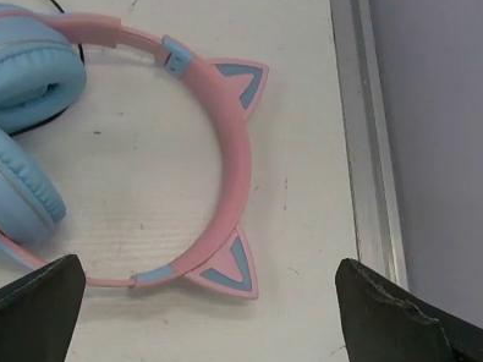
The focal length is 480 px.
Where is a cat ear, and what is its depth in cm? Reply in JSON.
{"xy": [226, 272], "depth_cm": 30.8}
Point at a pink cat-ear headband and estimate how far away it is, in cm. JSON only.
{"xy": [4, 70], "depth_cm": 25.1}
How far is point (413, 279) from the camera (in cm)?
39.5
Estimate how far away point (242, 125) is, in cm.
33.5
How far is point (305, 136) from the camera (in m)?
0.373
